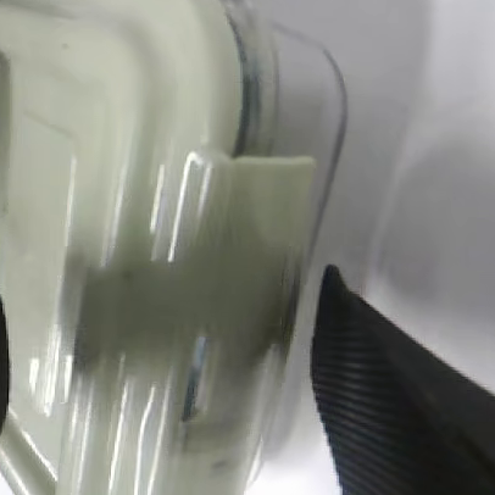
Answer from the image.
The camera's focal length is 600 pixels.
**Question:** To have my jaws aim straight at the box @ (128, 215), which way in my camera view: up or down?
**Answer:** up

